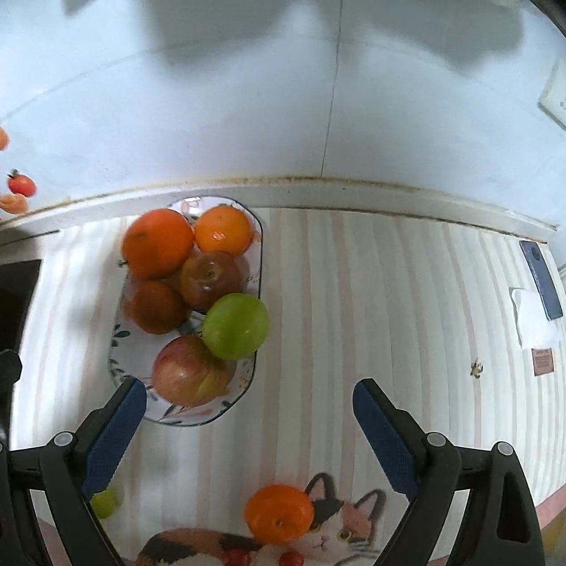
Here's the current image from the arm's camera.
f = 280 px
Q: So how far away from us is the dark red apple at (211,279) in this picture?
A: approx. 0.256 m
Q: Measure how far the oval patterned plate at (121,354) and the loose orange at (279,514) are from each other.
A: approx. 0.226 m
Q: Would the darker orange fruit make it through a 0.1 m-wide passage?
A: yep
